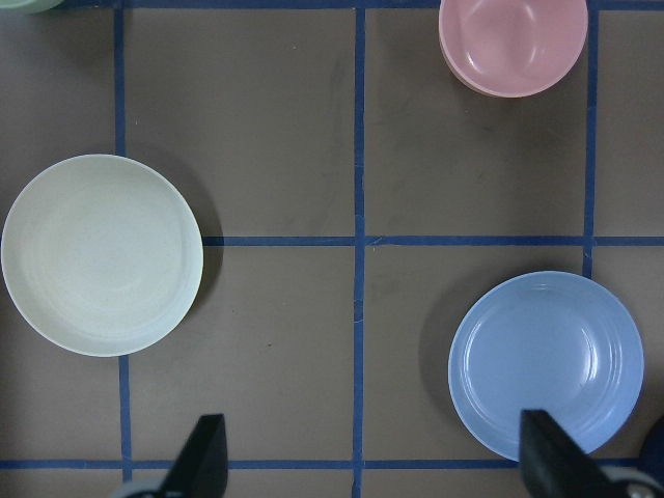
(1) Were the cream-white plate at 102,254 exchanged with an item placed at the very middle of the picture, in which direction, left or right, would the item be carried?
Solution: left
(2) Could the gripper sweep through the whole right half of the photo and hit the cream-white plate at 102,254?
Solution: no
